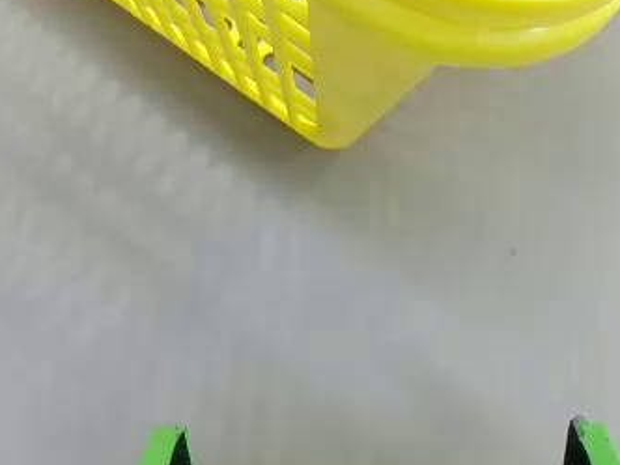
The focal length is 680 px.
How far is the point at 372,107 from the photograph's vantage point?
0.190 m

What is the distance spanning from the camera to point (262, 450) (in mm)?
243

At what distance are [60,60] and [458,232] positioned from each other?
0.179 m

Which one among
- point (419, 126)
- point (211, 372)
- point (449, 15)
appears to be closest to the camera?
point (449, 15)

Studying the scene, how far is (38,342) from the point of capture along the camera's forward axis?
0.806 feet

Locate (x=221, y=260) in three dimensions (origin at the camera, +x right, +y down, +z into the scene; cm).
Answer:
(-3.4, 1.1, 25.5)

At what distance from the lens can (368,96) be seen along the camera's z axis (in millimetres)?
177

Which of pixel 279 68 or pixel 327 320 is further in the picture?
pixel 327 320

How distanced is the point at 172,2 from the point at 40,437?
0.165 meters

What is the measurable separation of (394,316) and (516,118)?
9.8 cm

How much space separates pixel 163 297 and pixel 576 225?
0.168m

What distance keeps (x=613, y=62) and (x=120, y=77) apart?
0.710ft

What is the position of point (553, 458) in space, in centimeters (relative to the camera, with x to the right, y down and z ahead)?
(9.5, 9.0, 24.7)

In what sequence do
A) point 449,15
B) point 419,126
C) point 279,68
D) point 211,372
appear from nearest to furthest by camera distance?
point 449,15
point 279,68
point 211,372
point 419,126

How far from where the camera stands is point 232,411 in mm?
245

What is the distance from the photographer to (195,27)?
0.692 feet

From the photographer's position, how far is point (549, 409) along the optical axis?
0.251 m

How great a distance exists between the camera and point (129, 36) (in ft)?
0.887

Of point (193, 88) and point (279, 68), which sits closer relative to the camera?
point (279, 68)

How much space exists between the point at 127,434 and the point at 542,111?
213mm

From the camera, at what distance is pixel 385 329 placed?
0.833 ft

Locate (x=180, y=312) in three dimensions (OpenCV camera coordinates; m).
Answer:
(-0.049, 0.030, 0.251)
